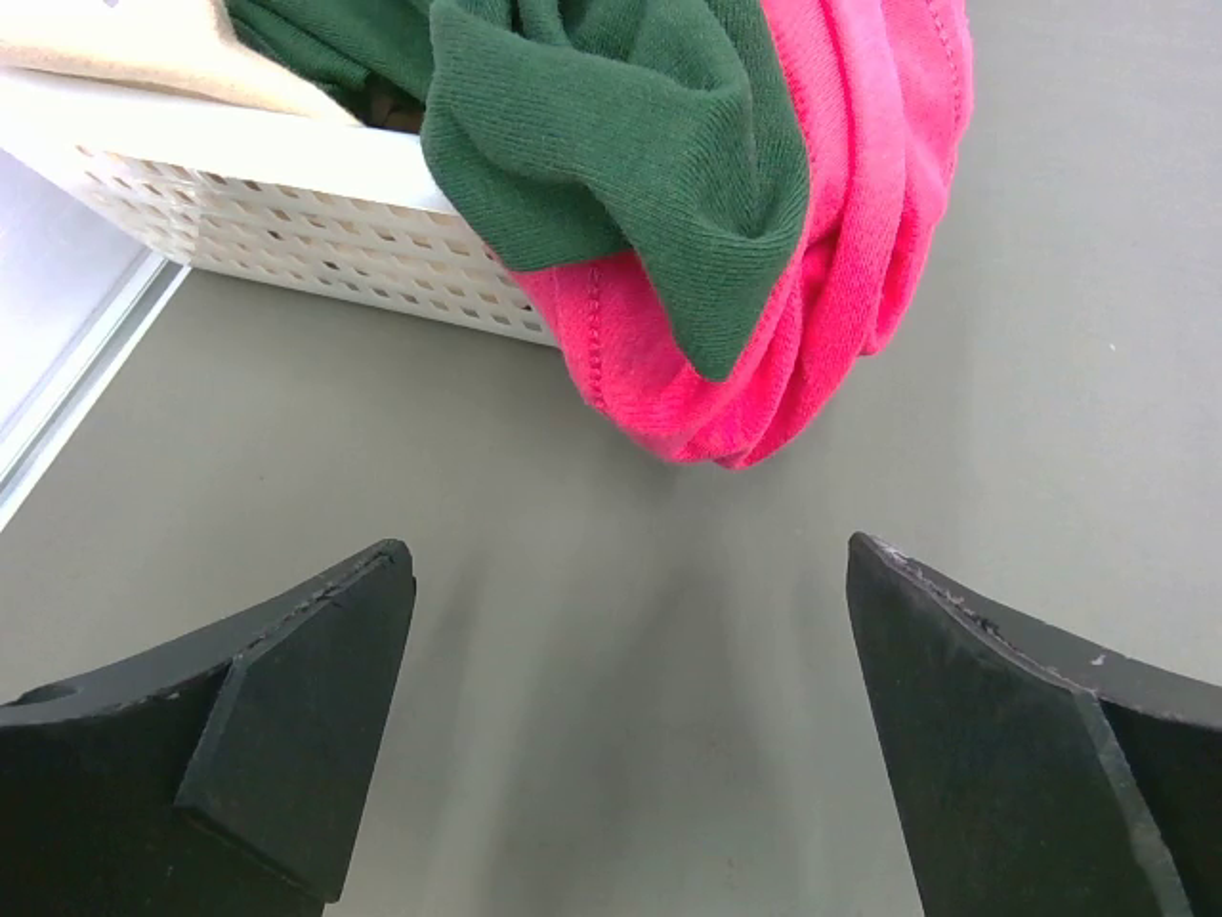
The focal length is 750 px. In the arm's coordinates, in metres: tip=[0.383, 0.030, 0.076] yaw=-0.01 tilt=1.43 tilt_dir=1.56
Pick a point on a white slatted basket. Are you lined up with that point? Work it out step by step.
White slatted basket: at (264, 230)
Spot straight below the gripper: (632, 650)
Gap right in the picture ≈ -0.099 m
Gap up in the picture ≈ 0.097 m
Picture right, in the arm's axes = (cos(yaw), sin(yaw)) = (cos(-0.01), sin(-0.01)) = (1.000, -0.010)
Picture up, in the arm's axes = (-sin(yaw), cos(yaw)) = (0.010, 1.000)
Move = gap right · picture right + gap up · picture up = -0.099 · (1.000, -0.010) + 0.097 · (0.010, 1.000) = (-0.098, 0.098) m
New position = tip + move = (0.383, 0.030) + (-0.098, 0.098) = (0.285, 0.128) m
Distance to move = √((-0.098)² + 0.098²) = 0.139 m
Lined up (within 0.02 m)? 0.139 ≥ 0.02, so no
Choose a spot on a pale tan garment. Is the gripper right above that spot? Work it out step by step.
Pale tan garment: at (172, 46)
Spot straight below the gripper: (632, 650)
Gap right in the picture ≈ -0.087 m
Gap up in the picture ≈ 0.081 m
Picture right, in the arm's axes = (cos(yaw), sin(yaw)) = (cos(-0.01), sin(-0.01)) = (1.000, -0.010)
Picture up, in the arm's axes = (-sin(yaw), cos(yaw)) = (0.010, 1.000)
Move = gap right · picture right + gap up · picture up = -0.087 · (1.000, -0.010) + 0.081 · (0.010, 1.000) = (-0.086, 0.082) m
New position = tip + move = (0.383, 0.030) + (-0.086, 0.082) = (0.297, 0.112) m
Distance to move = √((-0.086)² + 0.082²) = 0.119 m
Lined up (within 0.02 m)? 0.119 ≥ 0.02, so no
